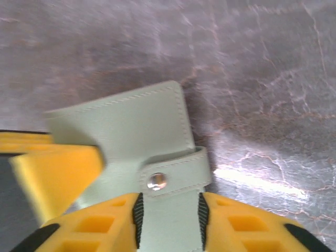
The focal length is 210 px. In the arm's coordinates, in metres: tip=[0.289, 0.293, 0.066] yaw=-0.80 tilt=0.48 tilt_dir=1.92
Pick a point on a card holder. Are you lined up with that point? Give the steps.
Card holder: pixel (131, 118)
Going straight down, the gripper lands at: (192, 174)
Gap right in the image ≈ -0.031 m
Gap up in the image ≈ 0.033 m
Image right, in the arm's axes = (cos(yaw), sin(yaw)) = (cos(-0.80), sin(-0.80)) = (0.697, -0.717)
Image up, in the arm's axes = (-sin(yaw), cos(yaw)) = (0.717, 0.697)
Move = gap right * image right + gap up * image up = -0.031 * (0.697, -0.717) + 0.033 * (0.717, 0.697) = (0.002, 0.045) m
New position = tip + move = (0.289, 0.293) + (0.002, 0.045) = (0.291, 0.338) m
Length of the move = sqrt(0.002^2 + 0.045^2) = 0.045 m
Lined up (within 0.02 m)? 0.045 >= 0.02, so no
